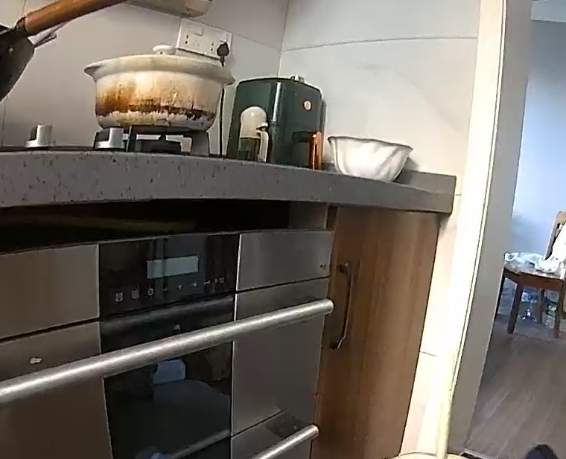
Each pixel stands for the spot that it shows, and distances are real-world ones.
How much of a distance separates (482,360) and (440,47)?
87.5 cm

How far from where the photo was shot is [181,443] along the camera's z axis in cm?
52.2

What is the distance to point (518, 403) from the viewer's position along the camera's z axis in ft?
5.35

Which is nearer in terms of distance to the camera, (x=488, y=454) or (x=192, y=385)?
(x=192, y=385)

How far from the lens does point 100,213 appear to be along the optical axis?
47.6cm

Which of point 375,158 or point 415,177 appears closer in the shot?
point 375,158

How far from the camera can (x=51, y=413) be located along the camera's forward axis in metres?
0.38

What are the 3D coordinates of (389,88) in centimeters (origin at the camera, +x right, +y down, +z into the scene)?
(25.9, -37.4, 112.8)

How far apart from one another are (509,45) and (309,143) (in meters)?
0.56

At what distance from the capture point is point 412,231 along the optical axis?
93.7 cm

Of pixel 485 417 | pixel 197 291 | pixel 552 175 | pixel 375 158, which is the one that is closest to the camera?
pixel 197 291

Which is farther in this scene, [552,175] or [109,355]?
[552,175]

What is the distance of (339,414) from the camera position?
2.670 feet

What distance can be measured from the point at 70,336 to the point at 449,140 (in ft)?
2.99

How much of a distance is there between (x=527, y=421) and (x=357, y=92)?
53.05 inches

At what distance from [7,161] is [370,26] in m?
1.07

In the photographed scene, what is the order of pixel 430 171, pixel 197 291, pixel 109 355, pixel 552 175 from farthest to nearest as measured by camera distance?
pixel 552 175 → pixel 430 171 → pixel 197 291 → pixel 109 355

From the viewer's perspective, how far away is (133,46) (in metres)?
0.99

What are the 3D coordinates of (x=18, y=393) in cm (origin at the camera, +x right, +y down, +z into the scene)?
(-22.6, 12.2, 32.0)

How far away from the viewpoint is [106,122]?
28.15 inches

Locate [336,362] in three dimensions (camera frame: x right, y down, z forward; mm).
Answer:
(94, 234, 780)

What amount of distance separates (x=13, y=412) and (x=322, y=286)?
0.48m

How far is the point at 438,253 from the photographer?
1.04m
